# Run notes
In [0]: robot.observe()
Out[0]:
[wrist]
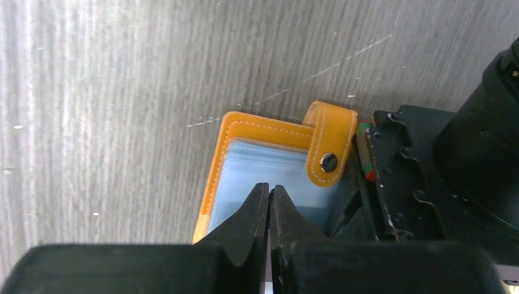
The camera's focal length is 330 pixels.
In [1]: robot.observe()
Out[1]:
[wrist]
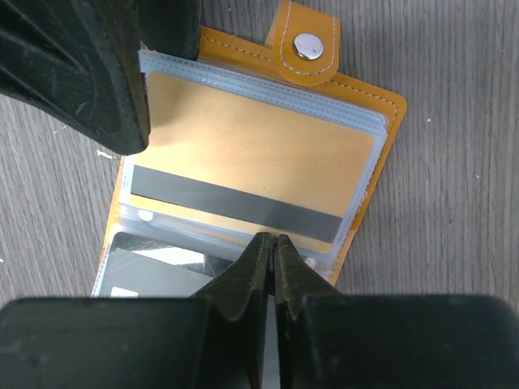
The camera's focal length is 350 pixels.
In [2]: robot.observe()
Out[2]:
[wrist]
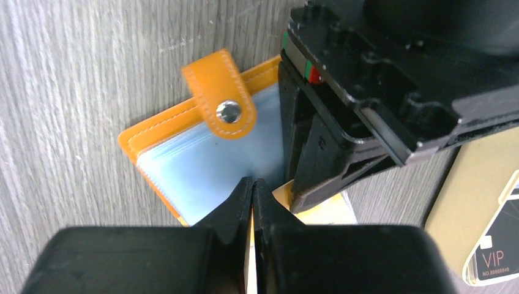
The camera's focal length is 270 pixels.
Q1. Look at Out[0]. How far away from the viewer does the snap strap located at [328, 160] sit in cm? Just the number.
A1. 15.3

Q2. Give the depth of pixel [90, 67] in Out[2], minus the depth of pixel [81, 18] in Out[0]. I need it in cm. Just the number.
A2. -2.1

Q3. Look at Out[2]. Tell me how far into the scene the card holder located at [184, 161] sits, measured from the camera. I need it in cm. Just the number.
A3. 13.1

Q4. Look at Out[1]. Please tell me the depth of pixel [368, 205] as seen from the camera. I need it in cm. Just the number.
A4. 14.9

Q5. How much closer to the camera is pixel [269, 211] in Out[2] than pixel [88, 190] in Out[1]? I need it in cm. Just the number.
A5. 6.3

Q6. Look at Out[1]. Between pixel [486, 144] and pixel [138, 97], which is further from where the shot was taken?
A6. pixel [486, 144]

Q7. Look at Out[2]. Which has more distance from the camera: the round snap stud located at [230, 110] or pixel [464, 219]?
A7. pixel [464, 219]

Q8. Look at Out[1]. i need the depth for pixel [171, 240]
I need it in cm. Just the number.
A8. 14.5

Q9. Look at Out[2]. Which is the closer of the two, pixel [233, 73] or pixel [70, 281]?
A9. pixel [70, 281]

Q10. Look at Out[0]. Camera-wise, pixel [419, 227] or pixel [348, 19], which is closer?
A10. pixel [419, 227]

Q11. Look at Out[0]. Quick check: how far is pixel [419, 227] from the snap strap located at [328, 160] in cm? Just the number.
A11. 5.5

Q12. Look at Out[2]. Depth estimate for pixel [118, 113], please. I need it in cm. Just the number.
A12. 12.5

